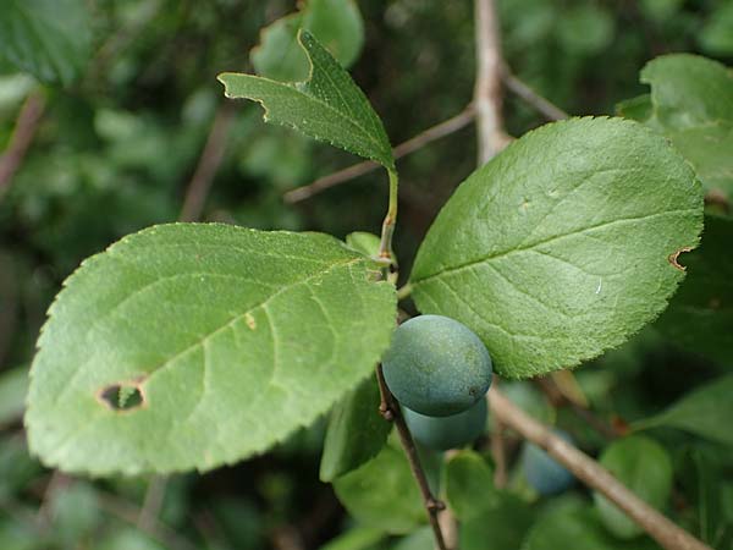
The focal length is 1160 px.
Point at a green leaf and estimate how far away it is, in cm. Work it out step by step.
Pixel: (202, 348)
Edges: (29, 403), (392, 286)
Size in pixels = sqrt((392 - 29)**2 + (403 - 286)**2) = 381 px
Actual size ~ 3.8 cm
Distance = focal length * actual size / size in pixels = 1160 * 3.8 / 381 = 11.6 cm
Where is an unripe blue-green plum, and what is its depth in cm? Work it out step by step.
Pixel: (436, 366)
Edges: (390, 348), (488, 385)
Size in pixels = sqrt((488 - 390)**2 + (385 - 348)**2) = 105 px
Actual size ~ 1.2 cm
Distance = focal length * actual size / size in pixels = 1160 * 1.2 / 105 = 13.3 cm
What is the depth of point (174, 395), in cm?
11.2
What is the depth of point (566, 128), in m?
0.133
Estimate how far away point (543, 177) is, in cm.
13.3
